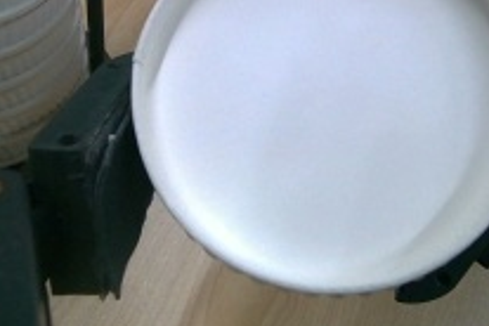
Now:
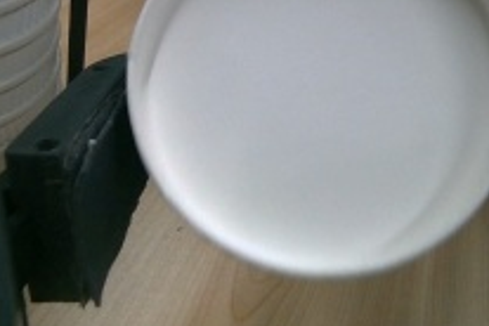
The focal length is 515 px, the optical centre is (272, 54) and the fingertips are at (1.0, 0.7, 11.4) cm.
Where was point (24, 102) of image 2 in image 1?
[38, 30]
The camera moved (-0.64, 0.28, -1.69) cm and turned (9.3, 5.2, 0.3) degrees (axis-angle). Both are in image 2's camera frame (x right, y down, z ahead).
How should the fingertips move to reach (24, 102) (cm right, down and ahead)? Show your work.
Match in image 1: (38, 30)
Lens distortion: small
Without the rotation = (38, 30) rotated by (-9.3, -5.2, -0.3) degrees = (-23, 116)
Disparity in x = -23 - 24 = -47 px
Pixels from centre = -23 - 272 = -295 px
Depth = (focal length · move right - pixels from centre · move ahead) / disparity = (515 · (-0.64) - (-295) · (-1.69)) / (-47) = (-329.6 - 498.55) / (-47) = -828.15 / (-47) = 17.6 cm
Right of the camera = (x - centre x) · depth / focal length = (24 - 272) · 17.6 / 515 = -8.5 cm
Down from the camera = (y - centre y) · depth / focal length = (102 - 54) · 17.6 / 515 = 1.6 cm
Offset = (right, down, depth) - fingertips = (-8.5, 1.6, 17.6) - (1.0, 0.7, 11.4) = (-9.5, 0.9, 6.2) cm
Between the fingers? no
